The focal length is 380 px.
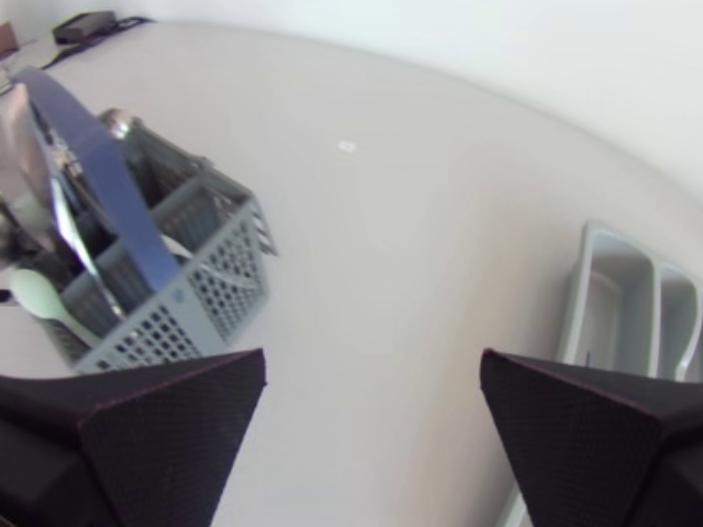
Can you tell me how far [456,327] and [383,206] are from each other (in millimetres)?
147

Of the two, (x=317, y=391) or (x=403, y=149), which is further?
(x=403, y=149)

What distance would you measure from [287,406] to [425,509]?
126 mm

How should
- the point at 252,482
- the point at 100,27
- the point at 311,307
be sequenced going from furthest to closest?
1. the point at 100,27
2. the point at 311,307
3. the point at 252,482

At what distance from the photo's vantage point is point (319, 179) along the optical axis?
40.6 centimetres

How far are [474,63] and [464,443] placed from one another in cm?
55.7

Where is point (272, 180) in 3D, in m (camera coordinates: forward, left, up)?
(0.402, 0.086, 0.089)

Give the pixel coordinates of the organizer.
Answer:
(660, 310)

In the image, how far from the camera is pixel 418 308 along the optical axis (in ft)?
1.047

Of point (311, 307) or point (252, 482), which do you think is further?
point (311, 307)

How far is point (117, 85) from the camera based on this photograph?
551 mm

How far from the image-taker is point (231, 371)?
3.34 inches

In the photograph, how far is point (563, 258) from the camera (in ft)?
1.174

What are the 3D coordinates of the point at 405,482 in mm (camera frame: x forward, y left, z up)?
(237, -36, -155)

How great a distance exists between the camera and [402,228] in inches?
14.58

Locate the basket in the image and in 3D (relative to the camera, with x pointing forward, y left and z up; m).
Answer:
(189, 268), at (0.200, 0.090, -0.003)

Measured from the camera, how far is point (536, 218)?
0.389 metres

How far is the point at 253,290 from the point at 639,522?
0.272 metres

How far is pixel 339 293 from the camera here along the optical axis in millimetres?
325
